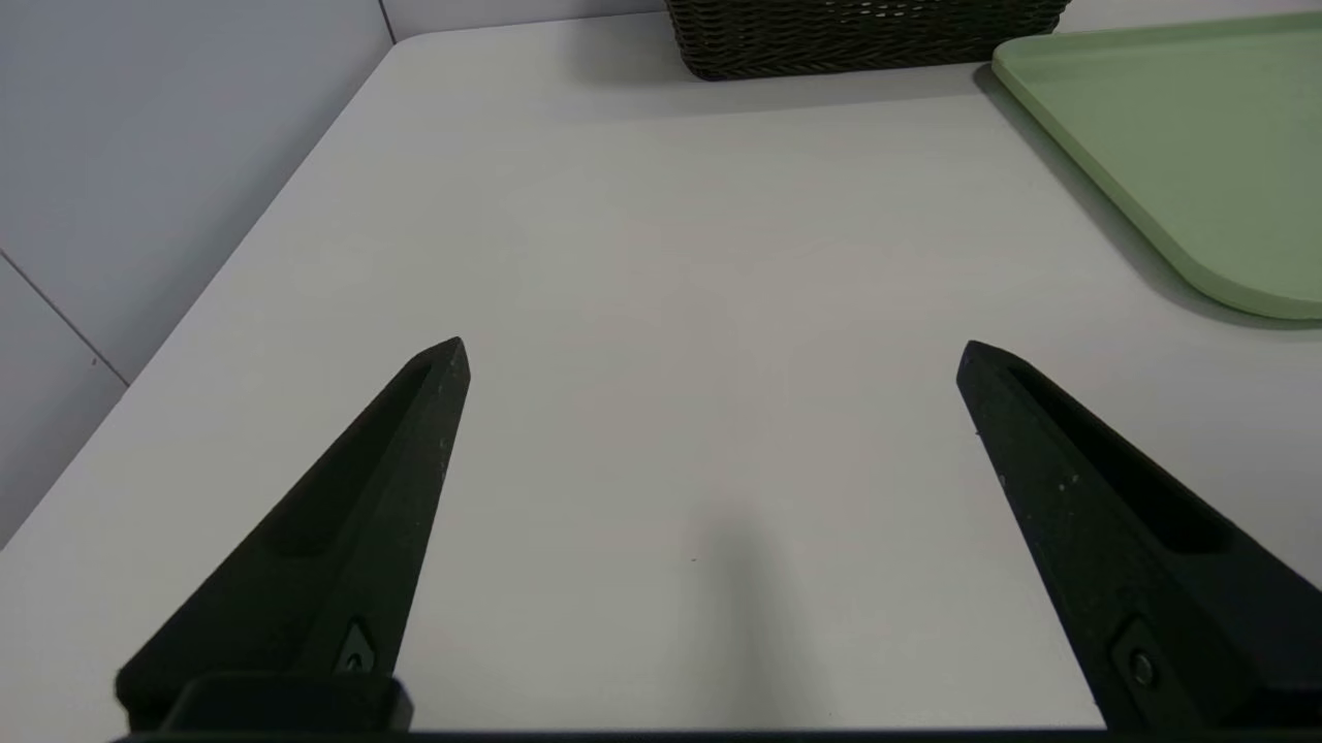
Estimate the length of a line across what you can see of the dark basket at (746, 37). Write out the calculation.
Actual size ≈ 21.1 cm
Edge pixels: (677, 40), (1007, 40)
Size in pixels = 1007 - 677 = 330 px
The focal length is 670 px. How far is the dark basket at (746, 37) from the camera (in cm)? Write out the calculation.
Distance from the camera = focal length * actual size / size in pixels = 670 * 21.1 / 330 = 42.8 cm
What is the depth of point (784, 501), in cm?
21.0
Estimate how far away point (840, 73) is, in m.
0.438
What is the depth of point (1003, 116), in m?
0.376
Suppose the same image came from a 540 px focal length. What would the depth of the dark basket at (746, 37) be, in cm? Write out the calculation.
Distance from the camera = focal length * actual size / size in pixels = 540 * 21.1 / 330 = 34.5 cm
